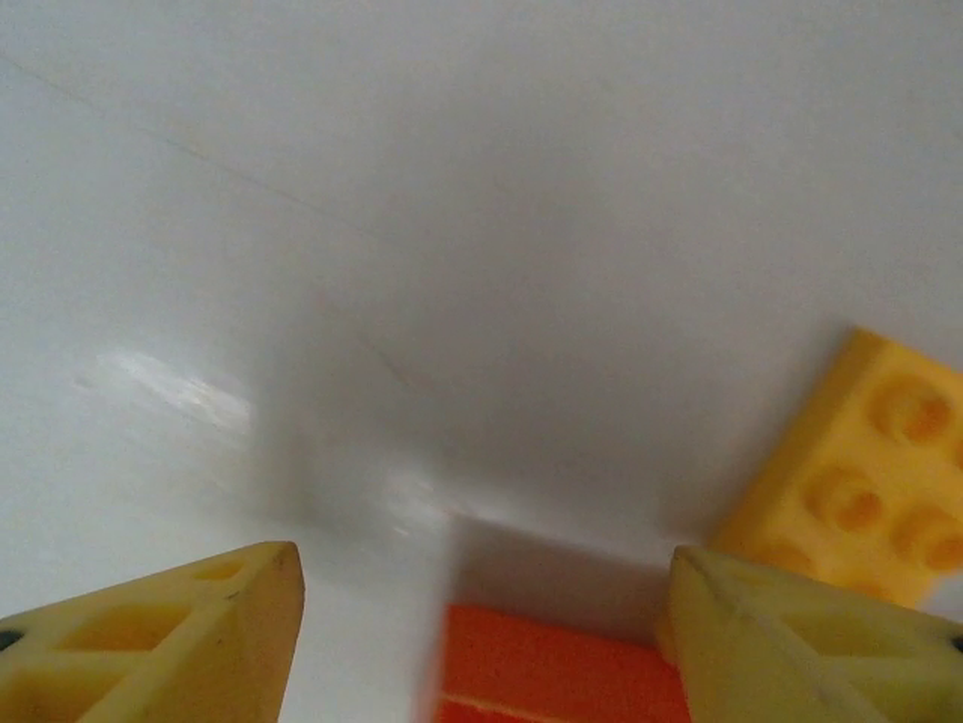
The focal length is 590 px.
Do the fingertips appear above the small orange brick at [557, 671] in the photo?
yes
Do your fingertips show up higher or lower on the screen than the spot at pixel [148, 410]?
lower
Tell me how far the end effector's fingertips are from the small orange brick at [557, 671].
2.0 cm
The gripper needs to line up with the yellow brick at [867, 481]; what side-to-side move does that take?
5.7 cm right
